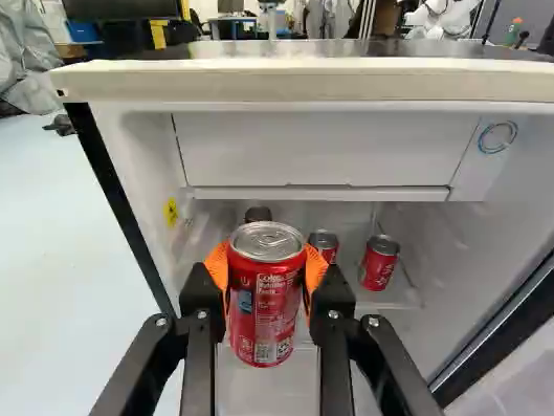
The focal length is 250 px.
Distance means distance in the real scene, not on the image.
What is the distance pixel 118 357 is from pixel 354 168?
897 millimetres

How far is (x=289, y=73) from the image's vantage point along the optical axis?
0.557ft

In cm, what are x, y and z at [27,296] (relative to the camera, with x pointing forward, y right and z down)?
(92.0, -96.5, 34.1)

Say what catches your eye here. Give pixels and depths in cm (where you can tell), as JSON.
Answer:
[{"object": "red drink can", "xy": [267, 305], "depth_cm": 17.8}, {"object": "dark-topped can", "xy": [258, 215]}]

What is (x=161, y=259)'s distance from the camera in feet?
0.938

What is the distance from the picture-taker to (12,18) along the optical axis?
2.509m

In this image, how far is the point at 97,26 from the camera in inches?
158.16

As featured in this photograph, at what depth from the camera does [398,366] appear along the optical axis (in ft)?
0.333

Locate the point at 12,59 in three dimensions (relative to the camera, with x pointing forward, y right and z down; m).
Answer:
(2.747, -3.072, -1.729)

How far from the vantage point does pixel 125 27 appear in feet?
10.984

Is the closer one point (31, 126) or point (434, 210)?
point (434, 210)

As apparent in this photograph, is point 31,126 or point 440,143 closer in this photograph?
point 440,143

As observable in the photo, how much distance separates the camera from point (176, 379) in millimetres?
707

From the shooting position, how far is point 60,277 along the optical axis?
0.997 metres

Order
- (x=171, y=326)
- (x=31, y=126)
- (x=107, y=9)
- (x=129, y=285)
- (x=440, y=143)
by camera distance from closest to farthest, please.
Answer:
(x=171, y=326)
(x=440, y=143)
(x=129, y=285)
(x=31, y=126)
(x=107, y=9)

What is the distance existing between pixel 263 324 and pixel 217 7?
25.850 ft

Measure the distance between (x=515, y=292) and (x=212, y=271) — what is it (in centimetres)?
34.6

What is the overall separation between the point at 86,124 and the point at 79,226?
1396 mm
